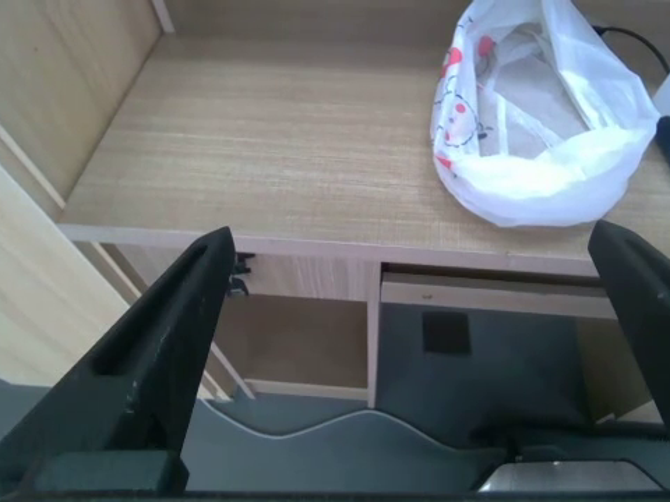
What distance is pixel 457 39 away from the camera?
49.2cm

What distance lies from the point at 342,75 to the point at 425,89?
103mm

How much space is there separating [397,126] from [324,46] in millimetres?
180

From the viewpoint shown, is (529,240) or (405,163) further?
(405,163)

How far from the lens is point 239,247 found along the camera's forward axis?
17.89 inches

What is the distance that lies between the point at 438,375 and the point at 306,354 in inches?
12.88

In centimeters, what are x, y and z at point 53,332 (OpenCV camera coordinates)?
(-44.4, 13.0, 75.8)

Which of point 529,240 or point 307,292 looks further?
point 307,292

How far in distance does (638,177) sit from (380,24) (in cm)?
39.3

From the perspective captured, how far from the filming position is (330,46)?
0.614m

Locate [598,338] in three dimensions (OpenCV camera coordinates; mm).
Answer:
(593, 197, 994)

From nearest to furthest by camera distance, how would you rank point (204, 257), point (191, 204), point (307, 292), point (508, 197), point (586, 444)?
point (204, 257), point (508, 197), point (191, 204), point (307, 292), point (586, 444)

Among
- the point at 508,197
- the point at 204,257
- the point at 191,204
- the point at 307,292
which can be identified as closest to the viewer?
the point at 204,257

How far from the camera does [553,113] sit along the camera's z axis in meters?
0.517

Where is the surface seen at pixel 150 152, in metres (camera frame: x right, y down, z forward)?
(-0.197, -0.105, 0.510)

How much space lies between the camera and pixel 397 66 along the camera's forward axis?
584mm

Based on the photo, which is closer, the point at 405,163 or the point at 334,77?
the point at 405,163

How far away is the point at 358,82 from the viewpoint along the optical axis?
0.567m

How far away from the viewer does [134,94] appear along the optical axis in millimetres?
567

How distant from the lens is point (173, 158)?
1.655 feet

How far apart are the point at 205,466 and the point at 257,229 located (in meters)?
0.767

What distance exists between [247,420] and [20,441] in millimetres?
1053

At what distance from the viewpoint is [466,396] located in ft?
3.422
